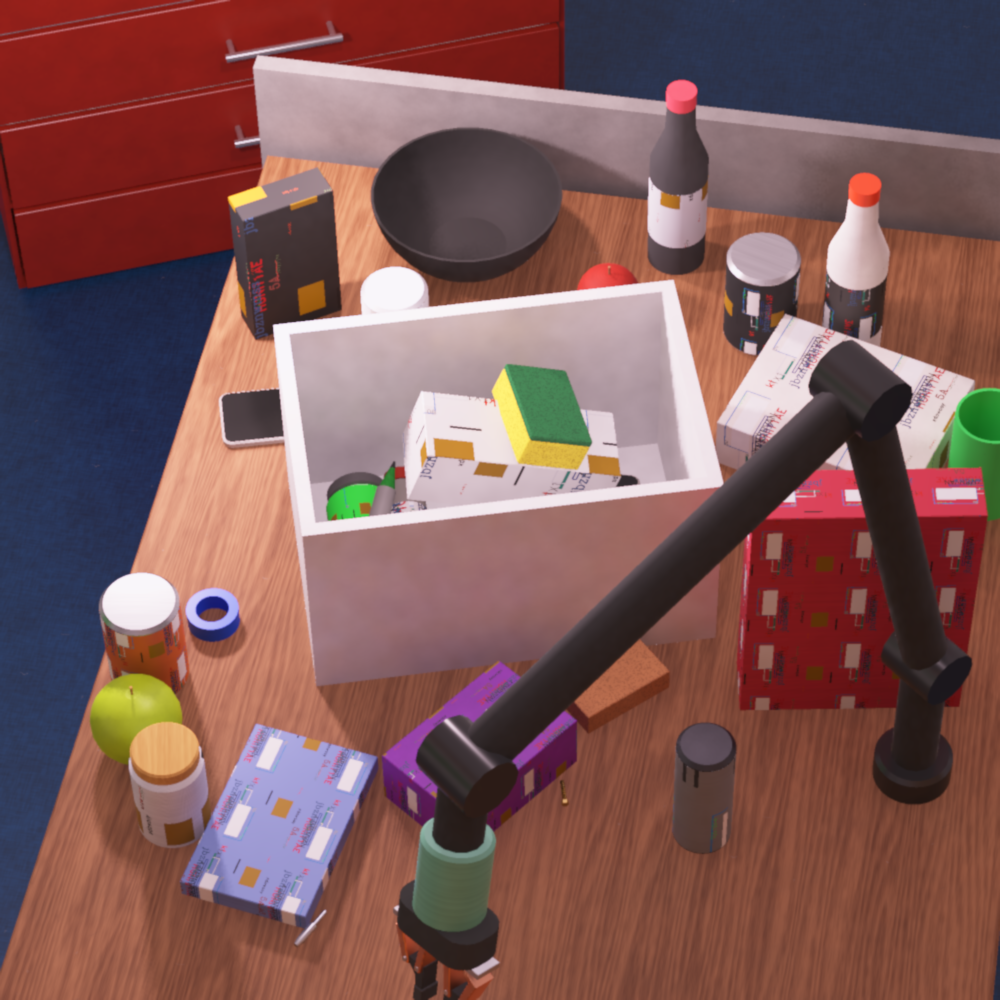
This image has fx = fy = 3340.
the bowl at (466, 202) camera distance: 3.53 metres.
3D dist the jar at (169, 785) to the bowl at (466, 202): 0.86 metres.
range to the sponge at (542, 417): 3.08 metres.
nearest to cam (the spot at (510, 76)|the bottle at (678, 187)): The bottle at (678, 187).
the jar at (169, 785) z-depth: 2.94 metres.
